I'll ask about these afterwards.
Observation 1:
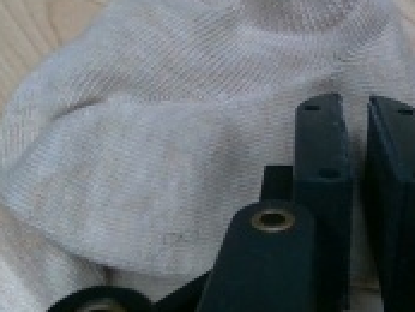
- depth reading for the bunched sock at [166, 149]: 9.7 centimetres
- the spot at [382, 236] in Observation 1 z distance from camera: 7.8 centimetres
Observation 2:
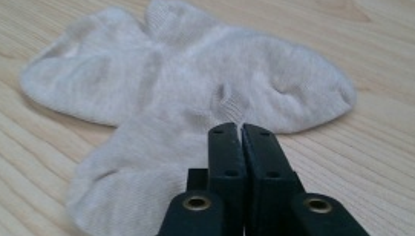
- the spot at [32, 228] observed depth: 13.8 centimetres
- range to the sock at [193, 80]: 18.6 centimetres
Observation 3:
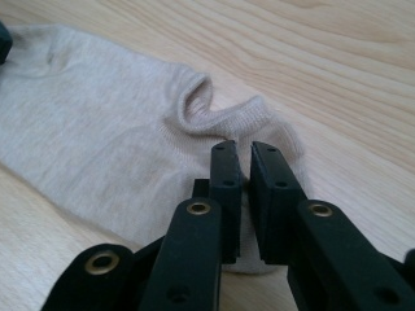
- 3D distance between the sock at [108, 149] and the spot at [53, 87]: 4.7 centimetres
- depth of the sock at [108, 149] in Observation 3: 10.4 centimetres
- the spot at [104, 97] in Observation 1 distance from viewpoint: 10.3 centimetres
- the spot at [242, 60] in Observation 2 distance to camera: 18.7 centimetres
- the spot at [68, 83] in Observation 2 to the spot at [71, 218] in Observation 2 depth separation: 2.9 centimetres
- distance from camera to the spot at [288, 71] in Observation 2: 17.8 centimetres
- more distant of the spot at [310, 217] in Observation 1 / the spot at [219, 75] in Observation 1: The spot at [219, 75] in Observation 1
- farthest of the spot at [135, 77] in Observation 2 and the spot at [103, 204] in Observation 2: The spot at [135, 77] in Observation 2
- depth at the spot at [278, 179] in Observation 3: 7.5 centimetres
